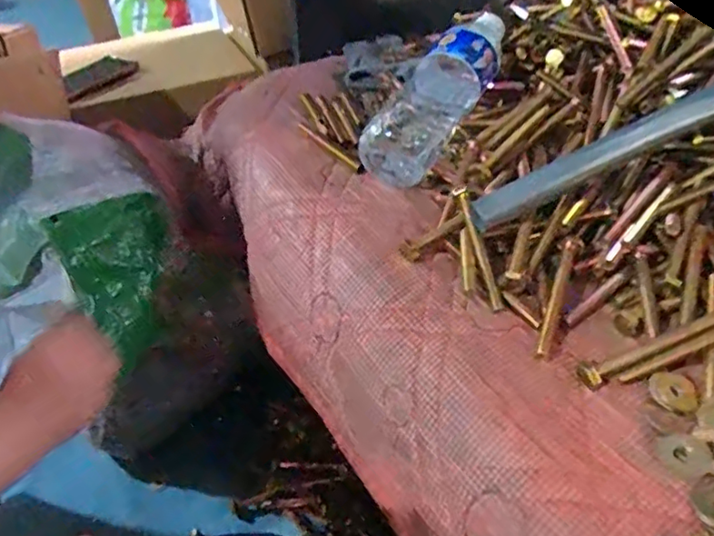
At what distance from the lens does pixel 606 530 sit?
0.287m

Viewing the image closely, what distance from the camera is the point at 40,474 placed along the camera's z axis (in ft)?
2.480

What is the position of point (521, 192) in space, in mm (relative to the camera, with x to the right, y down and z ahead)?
(114, -53, 410)

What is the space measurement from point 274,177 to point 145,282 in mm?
208

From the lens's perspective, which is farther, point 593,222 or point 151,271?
point 151,271

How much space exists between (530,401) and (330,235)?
0.200 metres

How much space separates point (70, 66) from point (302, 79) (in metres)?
0.396

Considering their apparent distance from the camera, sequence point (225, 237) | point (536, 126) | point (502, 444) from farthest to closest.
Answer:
point (225, 237) → point (536, 126) → point (502, 444)

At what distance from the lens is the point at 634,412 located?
1.111 feet

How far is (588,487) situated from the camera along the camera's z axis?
0.997 feet

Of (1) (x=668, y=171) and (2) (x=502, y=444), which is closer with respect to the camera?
(2) (x=502, y=444)

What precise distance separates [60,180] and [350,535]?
0.552 metres

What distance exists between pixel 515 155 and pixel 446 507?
0.980ft

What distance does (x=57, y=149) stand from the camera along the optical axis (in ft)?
1.968

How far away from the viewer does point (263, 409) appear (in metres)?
0.811

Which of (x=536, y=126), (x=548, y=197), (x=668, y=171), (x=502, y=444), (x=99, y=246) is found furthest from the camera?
(x=99, y=246)

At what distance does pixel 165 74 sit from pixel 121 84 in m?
0.117

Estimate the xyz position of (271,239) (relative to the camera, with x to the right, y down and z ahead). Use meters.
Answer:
(-0.074, -0.025, 0.499)

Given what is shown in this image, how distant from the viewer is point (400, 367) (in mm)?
383

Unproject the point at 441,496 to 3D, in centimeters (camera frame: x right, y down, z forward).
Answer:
(5.0, 13.5, 34.4)

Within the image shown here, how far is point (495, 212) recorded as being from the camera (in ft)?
1.339

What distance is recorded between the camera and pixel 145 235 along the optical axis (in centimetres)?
63.6

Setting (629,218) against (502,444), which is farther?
(629,218)
